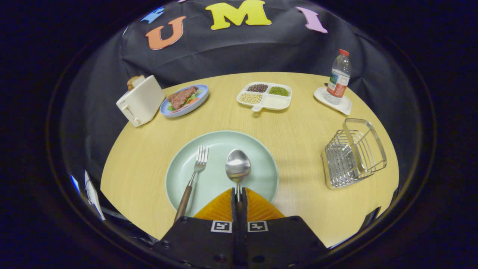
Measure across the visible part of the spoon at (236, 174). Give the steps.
True size ≈ 3.1 cm
Edges: (225, 170), (246, 178)
Size in pixels = √((246 - 225)² + (178 - 170)²) = 22 px
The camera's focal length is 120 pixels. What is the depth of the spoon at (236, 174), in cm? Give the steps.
Distance from the camera = focal length × true size / size in pixels = 120 × 3.1 / 22 = 16.9 cm
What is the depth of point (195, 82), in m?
0.546
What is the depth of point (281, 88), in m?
0.361
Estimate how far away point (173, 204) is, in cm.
14.3
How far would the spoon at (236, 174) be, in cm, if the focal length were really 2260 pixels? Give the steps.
Distance from the camera = focal length × true size / size in pixels = 2260 × 3.1 / 22 = 318.5 cm
